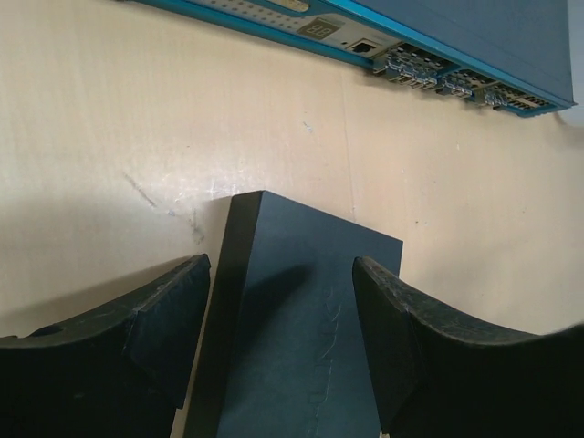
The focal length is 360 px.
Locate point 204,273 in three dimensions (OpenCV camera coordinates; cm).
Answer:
(-3.6, 2.0, 14.4)

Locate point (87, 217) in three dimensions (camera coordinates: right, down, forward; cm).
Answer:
(-7.3, -0.2, 12.4)

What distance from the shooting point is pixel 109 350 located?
0.071 m

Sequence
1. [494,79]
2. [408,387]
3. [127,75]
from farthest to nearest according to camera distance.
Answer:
1. [494,79]
2. [127,75]
3. [408,387]

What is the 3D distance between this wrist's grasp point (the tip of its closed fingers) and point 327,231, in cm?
2.9

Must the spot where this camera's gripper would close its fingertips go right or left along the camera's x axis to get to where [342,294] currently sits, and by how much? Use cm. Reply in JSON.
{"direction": "right", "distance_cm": 2.9}

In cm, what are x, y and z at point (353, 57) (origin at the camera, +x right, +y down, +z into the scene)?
(3.4, -9.7, 20.6)

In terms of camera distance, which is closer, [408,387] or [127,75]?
[408,387]

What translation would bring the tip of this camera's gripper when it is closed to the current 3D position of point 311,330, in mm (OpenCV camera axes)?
(13, 31, 8)

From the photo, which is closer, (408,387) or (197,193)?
(408,387)

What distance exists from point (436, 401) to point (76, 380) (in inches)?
2.55

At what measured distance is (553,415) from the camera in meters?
0.041

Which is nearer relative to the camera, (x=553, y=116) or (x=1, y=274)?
(x=1, y=274)

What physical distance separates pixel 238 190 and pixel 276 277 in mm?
45

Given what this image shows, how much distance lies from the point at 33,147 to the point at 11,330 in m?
0.059

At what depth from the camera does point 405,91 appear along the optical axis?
250 mm

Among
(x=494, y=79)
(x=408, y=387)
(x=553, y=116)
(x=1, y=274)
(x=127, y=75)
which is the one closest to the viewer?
(x=408, y=387)

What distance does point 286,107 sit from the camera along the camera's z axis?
0.182 m

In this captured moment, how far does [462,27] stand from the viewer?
0.707 feet

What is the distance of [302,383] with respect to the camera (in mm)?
153

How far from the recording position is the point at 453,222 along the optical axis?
0.939ft

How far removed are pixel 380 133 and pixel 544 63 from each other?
201 millimetres

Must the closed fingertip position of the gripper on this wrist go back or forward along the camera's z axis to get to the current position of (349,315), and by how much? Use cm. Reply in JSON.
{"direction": "forward", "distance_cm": 2.4}

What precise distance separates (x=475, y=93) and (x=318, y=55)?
168mm

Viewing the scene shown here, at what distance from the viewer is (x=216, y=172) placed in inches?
6.15

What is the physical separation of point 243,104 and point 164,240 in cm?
7.2

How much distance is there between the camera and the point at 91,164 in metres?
0.126
